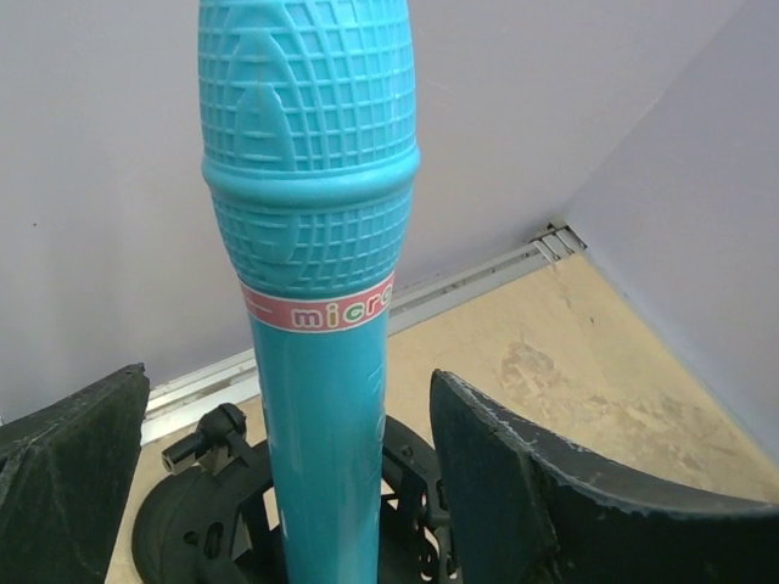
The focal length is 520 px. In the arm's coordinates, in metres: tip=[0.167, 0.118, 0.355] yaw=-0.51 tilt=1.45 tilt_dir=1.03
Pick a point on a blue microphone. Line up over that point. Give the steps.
Blue microphone: pixel (309, 243)
Where the gripper would land: (289, 382)
Error right in the image ≈ -0.005 m (as if seen from straight overhead; perspective puts the point's pixel right of the landing spot)
Error up in the image ≈ -0.002 m
Image right, in the arm's axes = (cos(yaw), sin(yaw)) = (cos(-0.51), sin(-0.51)) = (0.873, -0.488)
Image up, in the arm's axes = (-sin(yaw), cos(yaw)) = (0.488, 0.873)
Move = error right × image right + error up × image up = -0.005 × (0.873, -0.488) + (-0.002) × (0.488, 0.873) = (-0.005, 0.001) m
Target = tip + move = (0.167, 0.118) + (-0.005, 0.001) = (0.162, 0.119) m
Distance to move = √((-0.005)² + 0.001²) = 0.005 m
Already lined up (within 0.02 m)? 0.005 < 0.02, so yes
